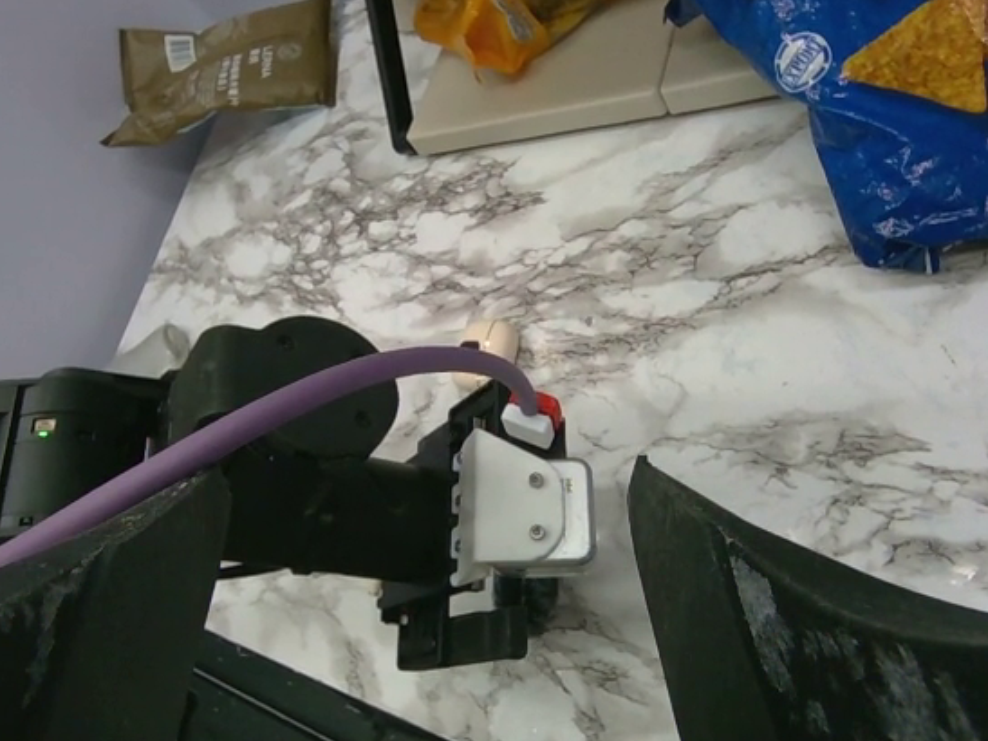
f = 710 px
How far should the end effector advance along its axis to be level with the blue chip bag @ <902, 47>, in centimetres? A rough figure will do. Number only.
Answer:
27
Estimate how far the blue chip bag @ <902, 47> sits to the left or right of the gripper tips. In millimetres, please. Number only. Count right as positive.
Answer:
228
